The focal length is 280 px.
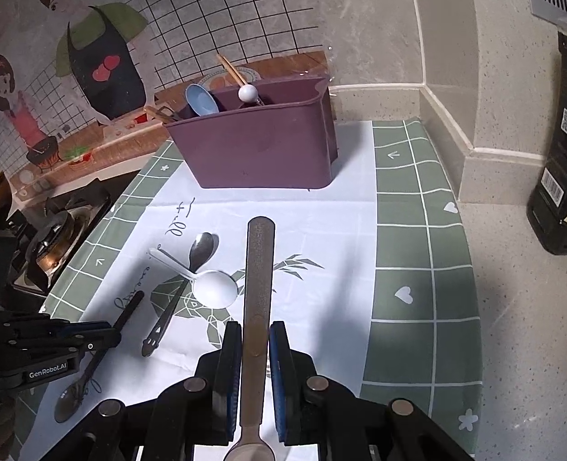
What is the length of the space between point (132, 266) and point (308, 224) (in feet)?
0.67

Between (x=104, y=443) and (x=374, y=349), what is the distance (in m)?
0.17

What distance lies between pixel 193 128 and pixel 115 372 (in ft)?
0.87

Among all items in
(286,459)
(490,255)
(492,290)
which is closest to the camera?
(286,459)

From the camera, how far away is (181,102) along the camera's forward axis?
448 mm

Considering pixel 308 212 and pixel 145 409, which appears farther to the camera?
pixel 308 212

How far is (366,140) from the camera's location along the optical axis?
1.178 feet

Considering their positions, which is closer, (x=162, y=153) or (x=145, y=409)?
(x=145, y=409)

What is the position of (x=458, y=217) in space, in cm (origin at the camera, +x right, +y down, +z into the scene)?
(16.6, -1.6, 22.7)

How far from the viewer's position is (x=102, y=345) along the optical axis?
0.642 feet

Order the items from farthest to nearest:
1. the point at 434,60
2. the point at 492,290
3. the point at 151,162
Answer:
1. the point at 151,162
2. the point at 434,60
3. the point at 492,290

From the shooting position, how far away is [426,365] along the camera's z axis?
0.497ft

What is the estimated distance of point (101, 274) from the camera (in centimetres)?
29.0

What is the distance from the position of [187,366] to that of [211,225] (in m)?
0.16

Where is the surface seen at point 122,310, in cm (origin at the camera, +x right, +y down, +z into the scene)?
(-16.6, 8.1, 24.7)

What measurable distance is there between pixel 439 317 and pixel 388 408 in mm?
137

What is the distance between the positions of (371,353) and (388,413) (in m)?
0.12

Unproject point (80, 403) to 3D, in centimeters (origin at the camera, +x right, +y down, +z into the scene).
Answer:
(-19.0, 16.1, 17.3)

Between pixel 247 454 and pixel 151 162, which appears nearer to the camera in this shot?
pixel 247 454

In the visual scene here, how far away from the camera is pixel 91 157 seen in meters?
0.55

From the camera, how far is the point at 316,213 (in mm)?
281

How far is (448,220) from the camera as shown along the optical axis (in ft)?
0.75

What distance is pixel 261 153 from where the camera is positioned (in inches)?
11.54
